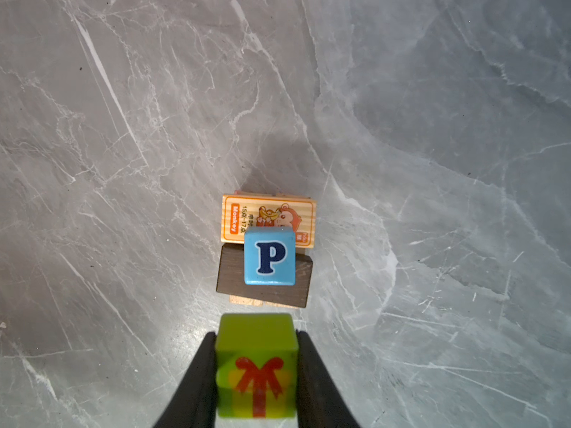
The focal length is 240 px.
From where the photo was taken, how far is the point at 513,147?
0.222 metres

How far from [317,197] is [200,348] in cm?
15.5

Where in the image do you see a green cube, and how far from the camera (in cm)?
(256, 366), 8.0 cm

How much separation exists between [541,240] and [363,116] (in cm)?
17.9

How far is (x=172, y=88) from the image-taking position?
7.72 inches

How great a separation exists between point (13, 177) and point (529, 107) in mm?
452

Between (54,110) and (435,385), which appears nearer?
(54,110)

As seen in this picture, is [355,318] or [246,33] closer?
[246,33]

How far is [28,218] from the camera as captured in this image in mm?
196

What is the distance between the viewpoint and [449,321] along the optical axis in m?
0.232

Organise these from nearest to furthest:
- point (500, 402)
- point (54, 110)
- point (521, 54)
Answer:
point (54, 110)
point (521, 54)
point (500, 402)

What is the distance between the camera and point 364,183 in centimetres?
21.6

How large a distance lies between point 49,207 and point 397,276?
1.047 ft

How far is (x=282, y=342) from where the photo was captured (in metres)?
0.083

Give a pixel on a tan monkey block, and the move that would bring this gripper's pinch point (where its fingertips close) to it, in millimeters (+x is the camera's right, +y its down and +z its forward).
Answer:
[267,217], offset (0, -46, 58)

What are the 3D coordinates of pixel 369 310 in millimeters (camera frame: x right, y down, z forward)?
(73, 80, 226)

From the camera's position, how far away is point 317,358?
81 millimetres

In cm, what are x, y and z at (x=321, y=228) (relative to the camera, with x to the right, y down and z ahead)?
(2.9, 1.2, 21.6)

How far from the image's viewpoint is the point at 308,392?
7.2cm
